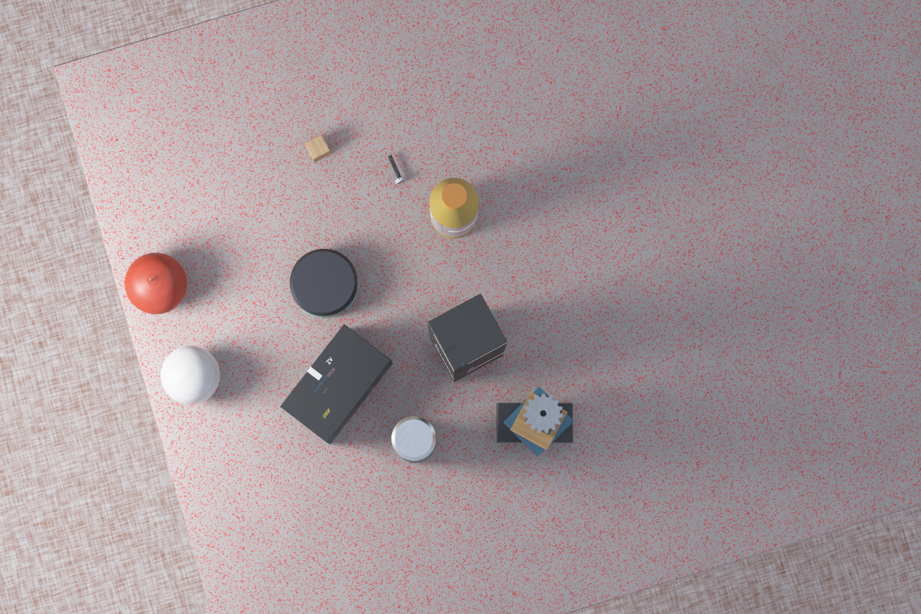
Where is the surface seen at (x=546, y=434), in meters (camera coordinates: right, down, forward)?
(0.102, 0.151, 2.272)

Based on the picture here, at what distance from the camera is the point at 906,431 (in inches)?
94.87

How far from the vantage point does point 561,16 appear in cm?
246.3

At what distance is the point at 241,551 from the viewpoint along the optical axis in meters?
2.39

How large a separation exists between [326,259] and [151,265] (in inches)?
8.48

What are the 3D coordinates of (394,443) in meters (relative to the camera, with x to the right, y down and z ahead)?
(-0.078, 0.161, 2.273)

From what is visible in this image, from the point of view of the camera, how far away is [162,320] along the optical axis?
242.1 centimetres

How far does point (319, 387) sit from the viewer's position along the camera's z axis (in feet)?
7.71

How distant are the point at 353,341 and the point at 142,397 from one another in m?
0.82

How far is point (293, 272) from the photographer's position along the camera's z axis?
7.852ft

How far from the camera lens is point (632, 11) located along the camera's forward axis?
246.4 cm

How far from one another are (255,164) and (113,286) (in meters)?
0.74

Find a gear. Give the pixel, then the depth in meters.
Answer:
[536, 415], 2.230 meters

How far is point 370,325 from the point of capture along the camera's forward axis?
2.42 m

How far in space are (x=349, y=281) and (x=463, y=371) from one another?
200 mm

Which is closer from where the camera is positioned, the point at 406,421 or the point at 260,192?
the point at 406,421

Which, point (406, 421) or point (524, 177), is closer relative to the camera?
point (406, 421)

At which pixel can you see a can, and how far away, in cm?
(324, 283), 239.1 cm
